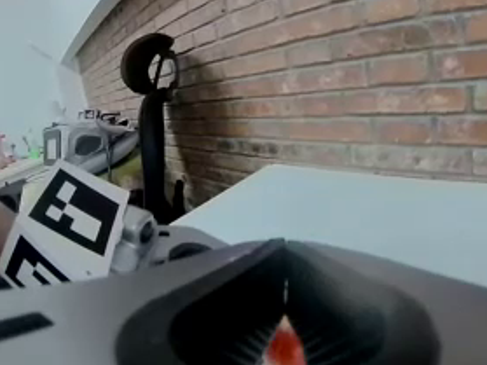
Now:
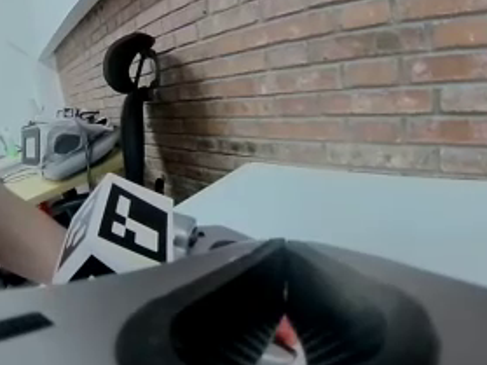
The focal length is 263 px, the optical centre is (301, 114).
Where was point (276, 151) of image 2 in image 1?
[298, 152]
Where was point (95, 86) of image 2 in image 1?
[116, 88]
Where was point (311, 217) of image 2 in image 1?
[335, 223]
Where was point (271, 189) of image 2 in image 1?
[293, 192]
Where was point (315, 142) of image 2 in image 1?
[338, 143]
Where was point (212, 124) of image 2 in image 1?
[232, 125]
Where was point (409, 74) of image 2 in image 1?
[439, 70]
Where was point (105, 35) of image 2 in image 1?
[125, 37]
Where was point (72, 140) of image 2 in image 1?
[93, 141]
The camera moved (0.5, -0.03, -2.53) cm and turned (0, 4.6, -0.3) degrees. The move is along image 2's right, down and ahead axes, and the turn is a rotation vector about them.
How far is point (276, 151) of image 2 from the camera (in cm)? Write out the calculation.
Match in image 1: (298, 152)
Lens distortion: small
Corrected for the turn = (298, 152) rotated by (0, -4.6, 0.3) degrees = (277, 152)
Disparity in x = 277 - 276 = 1 px, too small to triangulate
Estimated depth: about 67.1 cm
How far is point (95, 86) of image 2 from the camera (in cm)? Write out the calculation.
Match in image 1: (116, 88)
Lens distortion: too large to triangulate
Estimated depth: about 122.0 cm
